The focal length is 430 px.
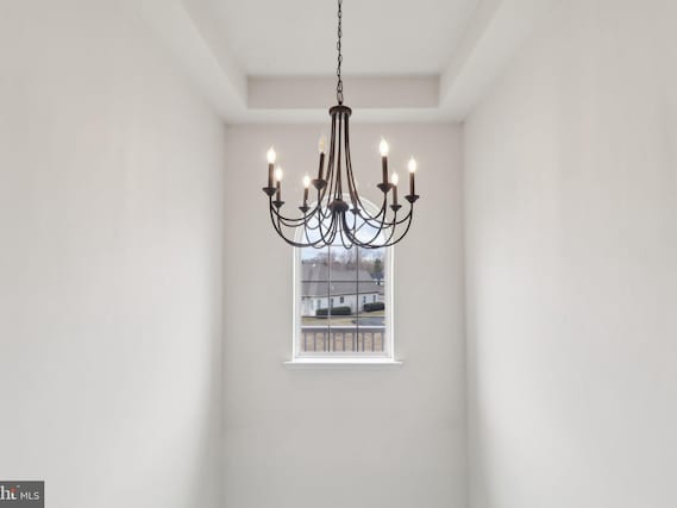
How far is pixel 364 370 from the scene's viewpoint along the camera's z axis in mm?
3078

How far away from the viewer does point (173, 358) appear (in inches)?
89.4

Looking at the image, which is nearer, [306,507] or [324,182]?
[324,182]

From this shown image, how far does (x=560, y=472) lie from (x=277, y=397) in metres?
1.90

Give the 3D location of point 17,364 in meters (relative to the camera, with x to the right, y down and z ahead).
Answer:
(-0.92, 0.32, 1.24)

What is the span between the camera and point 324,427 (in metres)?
3.07

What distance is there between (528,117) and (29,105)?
2013 mm

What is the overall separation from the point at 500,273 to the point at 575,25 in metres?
1.29

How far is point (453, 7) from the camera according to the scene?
213 centimetres

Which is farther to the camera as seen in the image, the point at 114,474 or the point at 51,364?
the point at 114,474

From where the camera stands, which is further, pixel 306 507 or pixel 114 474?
pixel 306 507

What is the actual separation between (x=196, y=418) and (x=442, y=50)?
105 inches

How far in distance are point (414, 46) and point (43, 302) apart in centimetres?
226

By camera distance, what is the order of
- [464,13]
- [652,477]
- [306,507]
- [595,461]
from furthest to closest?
[306,507] → [464,13] → [595,461] → [652,477]

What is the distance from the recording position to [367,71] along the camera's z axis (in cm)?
280

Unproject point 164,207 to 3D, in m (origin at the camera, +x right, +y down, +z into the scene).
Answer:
(-0.88, -0.23, 2.17)

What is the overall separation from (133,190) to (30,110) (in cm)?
60

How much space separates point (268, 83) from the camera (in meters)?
2.91

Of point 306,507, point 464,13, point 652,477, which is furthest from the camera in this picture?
point 306,507

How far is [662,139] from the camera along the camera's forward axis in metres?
1.21

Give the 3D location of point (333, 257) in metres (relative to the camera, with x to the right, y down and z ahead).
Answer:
(-0.04, 0.03, 3.32)

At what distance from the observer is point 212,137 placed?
291 centimetres

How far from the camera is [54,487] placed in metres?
1.39
